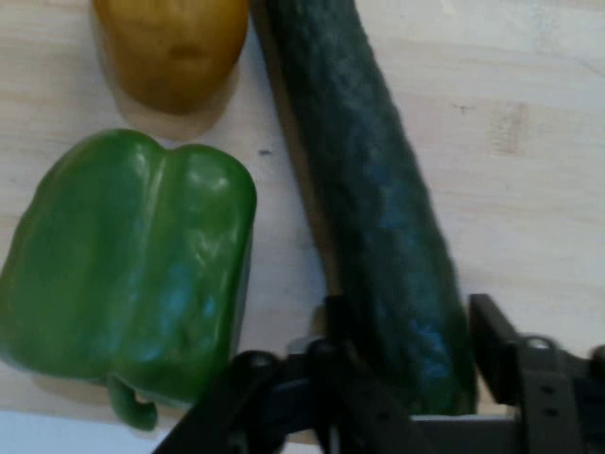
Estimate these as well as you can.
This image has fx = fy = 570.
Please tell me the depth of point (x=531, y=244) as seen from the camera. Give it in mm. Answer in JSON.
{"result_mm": 223}
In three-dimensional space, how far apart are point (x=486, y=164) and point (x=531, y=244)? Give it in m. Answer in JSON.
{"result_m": 0.036}
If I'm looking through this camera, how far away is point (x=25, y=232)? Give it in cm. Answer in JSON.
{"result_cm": 16.2}
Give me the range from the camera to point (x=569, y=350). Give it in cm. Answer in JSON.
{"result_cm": 21.4}
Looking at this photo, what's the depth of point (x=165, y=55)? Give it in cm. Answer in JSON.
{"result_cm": 19.1}
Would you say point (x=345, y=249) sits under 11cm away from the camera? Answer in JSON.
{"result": false}
